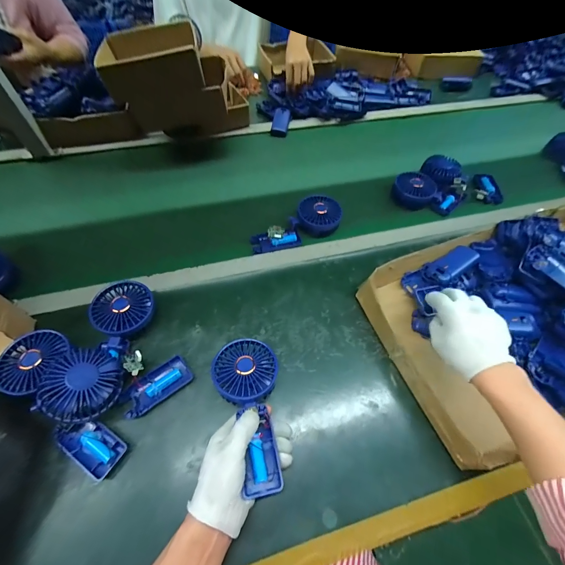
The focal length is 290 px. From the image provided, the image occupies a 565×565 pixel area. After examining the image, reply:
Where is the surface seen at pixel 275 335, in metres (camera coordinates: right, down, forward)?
(-0.012, 0.084, 0.463)

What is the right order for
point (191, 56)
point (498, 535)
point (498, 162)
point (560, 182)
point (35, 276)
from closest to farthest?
1. point (35, 276)
2. point (191, 56)
3. point (560, 182)
4. point (498, 162)
5. point (498, 535)

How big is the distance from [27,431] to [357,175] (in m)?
0.938

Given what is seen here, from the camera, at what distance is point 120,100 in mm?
644

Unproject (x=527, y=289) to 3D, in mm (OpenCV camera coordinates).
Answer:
(404, 11, 479)

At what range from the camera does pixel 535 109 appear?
86.8cm

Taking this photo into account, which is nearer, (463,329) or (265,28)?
(463,329)

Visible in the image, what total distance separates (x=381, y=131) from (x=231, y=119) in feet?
1.434

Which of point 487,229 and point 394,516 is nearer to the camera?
point 394,516

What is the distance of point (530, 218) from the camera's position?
0.539m

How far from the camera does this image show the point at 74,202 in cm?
83.5

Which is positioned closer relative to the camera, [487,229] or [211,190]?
[487,229]

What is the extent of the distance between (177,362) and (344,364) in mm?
253

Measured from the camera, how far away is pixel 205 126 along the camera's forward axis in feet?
2.408

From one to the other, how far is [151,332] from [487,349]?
0.463m

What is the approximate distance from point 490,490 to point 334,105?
0.896 m

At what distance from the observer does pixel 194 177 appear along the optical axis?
81.2cm

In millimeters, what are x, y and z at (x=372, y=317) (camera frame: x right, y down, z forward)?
(145, 56, 465)

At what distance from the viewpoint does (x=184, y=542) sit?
0.284 meters

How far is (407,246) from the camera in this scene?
56.6 cm

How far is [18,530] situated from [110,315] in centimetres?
24.9

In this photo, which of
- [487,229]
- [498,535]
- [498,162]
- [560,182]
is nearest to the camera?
[487,229]

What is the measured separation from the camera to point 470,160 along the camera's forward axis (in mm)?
861
